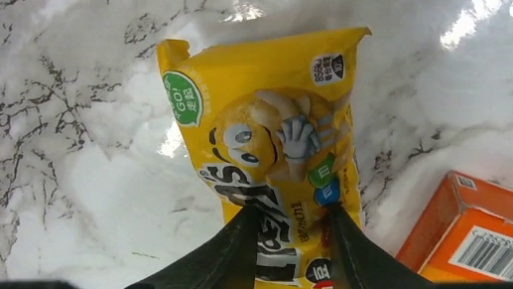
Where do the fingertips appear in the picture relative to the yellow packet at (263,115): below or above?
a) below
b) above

a) below

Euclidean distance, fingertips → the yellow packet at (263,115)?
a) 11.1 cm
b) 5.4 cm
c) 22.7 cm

b) 5.4 cm

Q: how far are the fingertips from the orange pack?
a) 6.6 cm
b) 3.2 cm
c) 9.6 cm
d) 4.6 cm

a) 6.6 cm

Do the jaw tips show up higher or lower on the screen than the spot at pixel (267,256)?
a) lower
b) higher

b) higher

